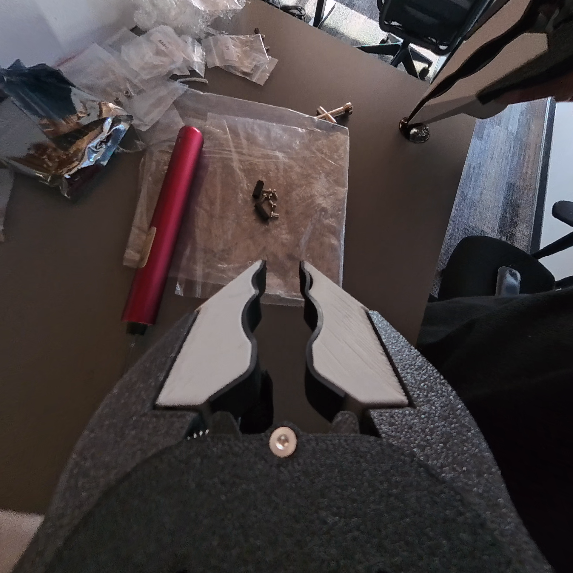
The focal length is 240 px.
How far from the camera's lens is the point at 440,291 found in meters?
0.947

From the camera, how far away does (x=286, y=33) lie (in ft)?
0.865

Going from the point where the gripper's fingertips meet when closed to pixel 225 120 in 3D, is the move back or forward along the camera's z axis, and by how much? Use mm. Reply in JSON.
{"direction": "forward", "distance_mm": 69}

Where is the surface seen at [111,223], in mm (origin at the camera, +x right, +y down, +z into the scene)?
(-134, -48, 184)

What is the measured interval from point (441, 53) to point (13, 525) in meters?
2.310

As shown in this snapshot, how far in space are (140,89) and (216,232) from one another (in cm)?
14.5

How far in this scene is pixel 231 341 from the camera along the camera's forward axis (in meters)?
0.081

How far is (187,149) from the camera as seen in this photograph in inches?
7.54

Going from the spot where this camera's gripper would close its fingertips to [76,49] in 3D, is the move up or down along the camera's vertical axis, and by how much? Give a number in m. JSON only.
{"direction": "up", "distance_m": 0.188}

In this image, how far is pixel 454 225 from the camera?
1583mm

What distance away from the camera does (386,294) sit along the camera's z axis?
0.201 metres

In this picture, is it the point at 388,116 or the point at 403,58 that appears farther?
the point at 403,58

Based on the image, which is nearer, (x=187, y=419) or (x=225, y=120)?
(x=187, y=419)

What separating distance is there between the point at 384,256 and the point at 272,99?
189mm

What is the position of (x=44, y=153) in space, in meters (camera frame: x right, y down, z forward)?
(-0.174, -0.095, 0.172)

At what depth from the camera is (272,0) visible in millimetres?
1840

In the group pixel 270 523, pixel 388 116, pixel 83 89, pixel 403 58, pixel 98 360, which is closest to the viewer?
pixel 270 523

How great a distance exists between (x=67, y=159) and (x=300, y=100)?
21.0cm

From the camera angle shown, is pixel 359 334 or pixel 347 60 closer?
pixel 359 334

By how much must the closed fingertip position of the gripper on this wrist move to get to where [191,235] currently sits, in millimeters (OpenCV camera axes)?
(-75, -26, 37)

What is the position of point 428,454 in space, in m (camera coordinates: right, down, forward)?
(0.031, 0.037, 0.053)

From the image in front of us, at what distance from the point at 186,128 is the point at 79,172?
0.086m

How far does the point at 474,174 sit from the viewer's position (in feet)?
5.668

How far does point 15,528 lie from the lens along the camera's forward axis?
0.132 meters

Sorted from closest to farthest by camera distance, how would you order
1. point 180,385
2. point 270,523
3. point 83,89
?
point 270,523, point 180,385, point 83,89

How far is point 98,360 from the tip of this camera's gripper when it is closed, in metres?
0.140

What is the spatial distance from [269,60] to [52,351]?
31.6cm
